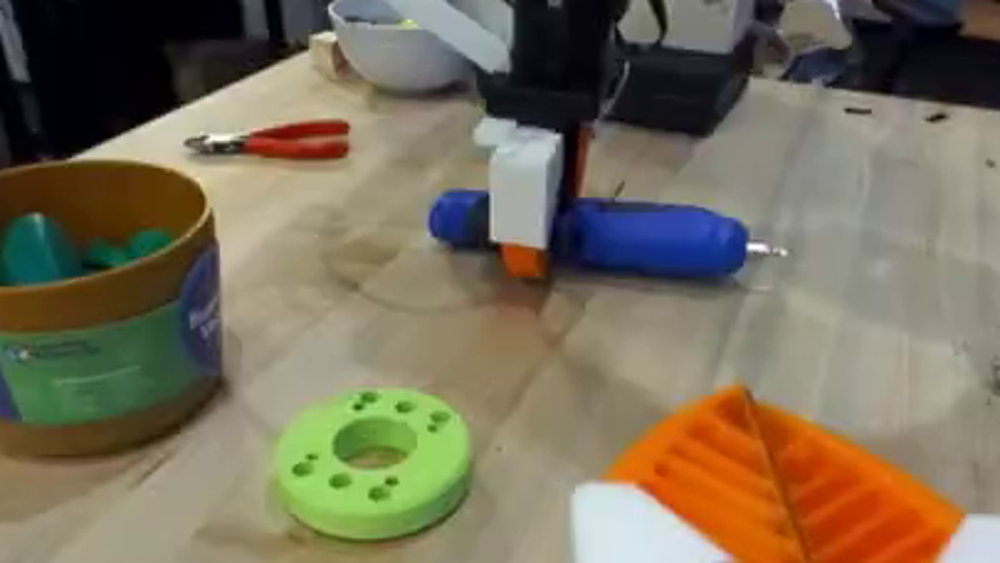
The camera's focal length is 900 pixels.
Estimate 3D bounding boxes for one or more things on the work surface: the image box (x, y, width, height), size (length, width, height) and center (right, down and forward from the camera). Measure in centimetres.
1. lime green plastic disc: [272, 388, 200, 153]; [8.6, 8.0, 2.2]; [-5.6, 8.6, 40.4] cm

